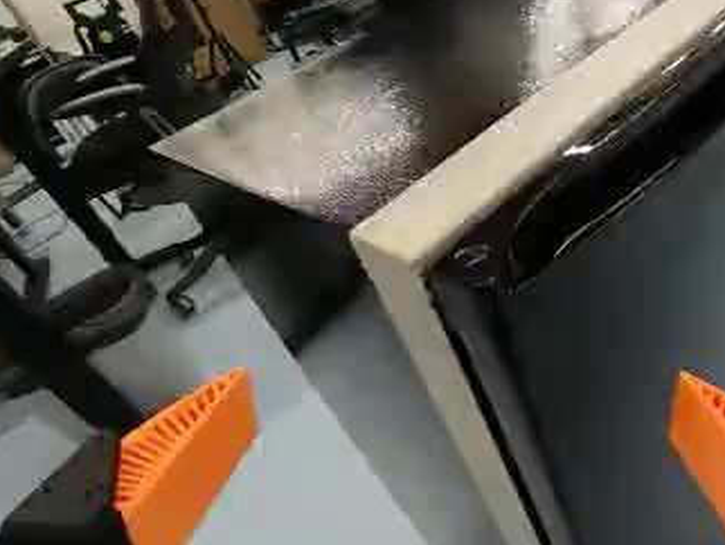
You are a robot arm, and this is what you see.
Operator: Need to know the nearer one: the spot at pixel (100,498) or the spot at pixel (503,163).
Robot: Closer: the spot at pixel (100,498)
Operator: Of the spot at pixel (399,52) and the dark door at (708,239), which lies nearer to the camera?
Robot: The dark door at (708,239).
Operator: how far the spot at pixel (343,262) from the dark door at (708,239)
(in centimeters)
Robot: My estimate is 20 cm.
